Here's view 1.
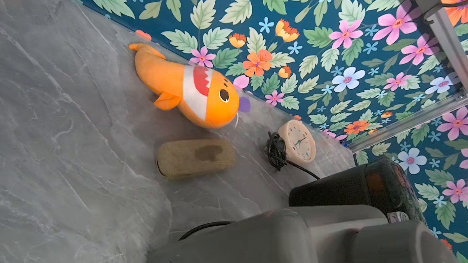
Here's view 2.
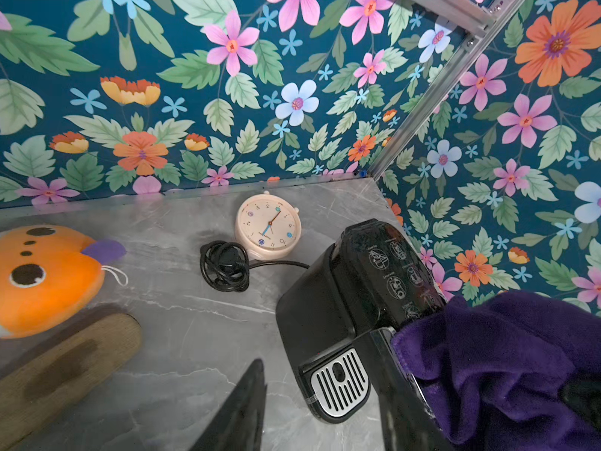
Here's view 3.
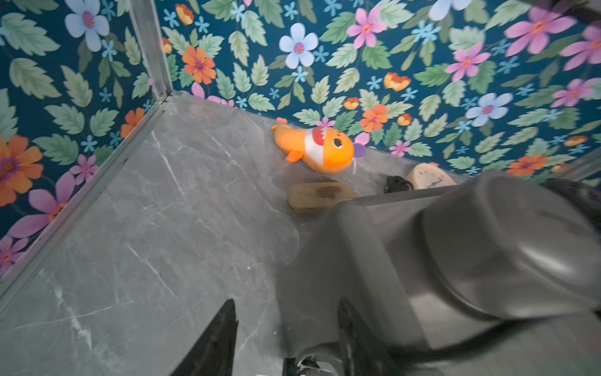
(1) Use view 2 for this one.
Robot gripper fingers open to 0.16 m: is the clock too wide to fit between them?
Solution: Nope.
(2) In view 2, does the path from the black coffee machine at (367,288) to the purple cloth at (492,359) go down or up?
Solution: down
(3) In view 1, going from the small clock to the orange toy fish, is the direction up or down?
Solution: up
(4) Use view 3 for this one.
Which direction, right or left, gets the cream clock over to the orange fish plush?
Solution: left
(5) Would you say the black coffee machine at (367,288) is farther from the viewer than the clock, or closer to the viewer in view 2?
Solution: closer
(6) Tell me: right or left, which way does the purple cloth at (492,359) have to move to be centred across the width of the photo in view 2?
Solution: left
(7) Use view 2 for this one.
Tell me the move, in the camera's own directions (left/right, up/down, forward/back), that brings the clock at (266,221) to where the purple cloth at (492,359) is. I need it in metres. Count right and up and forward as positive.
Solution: 0.231, -0.096, -0.314
